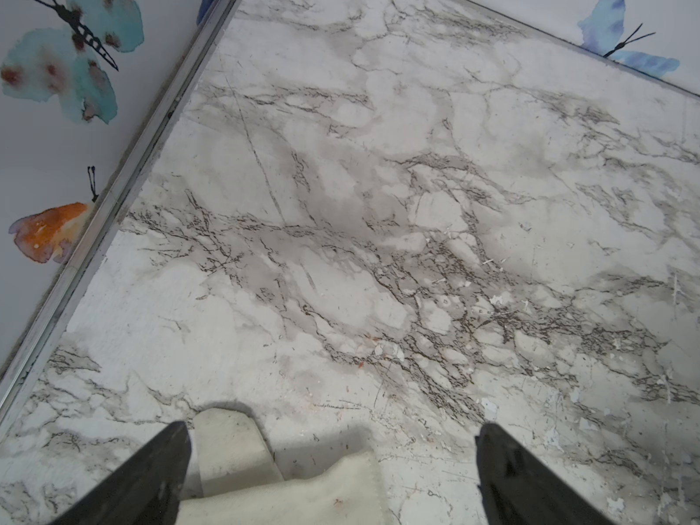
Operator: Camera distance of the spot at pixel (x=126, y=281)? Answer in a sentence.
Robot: Relative to the camera, the spot at pixel (x=126, y=281) sits at a depth of 239 millimetres.
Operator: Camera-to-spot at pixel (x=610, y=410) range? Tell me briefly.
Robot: The spot at pixel (x=610, y=410) sits 274 millimetres from the camera.
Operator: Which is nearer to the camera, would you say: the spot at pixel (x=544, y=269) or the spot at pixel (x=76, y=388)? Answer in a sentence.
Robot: In the comparison between the spot at pixel (x=544, y=269) and the spot at pixel (x=76, y=388), the closer to the camera is the spot at pixel (x=76, y=388).
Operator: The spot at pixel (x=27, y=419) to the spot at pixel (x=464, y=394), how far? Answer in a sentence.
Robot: Taking depth into account, the spot at pixel (x=27, y=419) and the spot at pixel (x=464, y=394) are 350 millimetres apart.
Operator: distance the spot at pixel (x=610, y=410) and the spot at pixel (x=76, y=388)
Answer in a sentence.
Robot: The spot at pixel (x=76, y=388) lies at a distance from the spot at pixel (x=610, y=410) of about 450 millimetres.
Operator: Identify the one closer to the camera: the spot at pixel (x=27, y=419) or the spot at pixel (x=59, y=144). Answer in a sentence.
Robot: Between the spot at pixel (x=27, y=419) and the spot at pixel (x=59, y=144), the one closer to the camera is the spot at pixel (x=27, y=419).
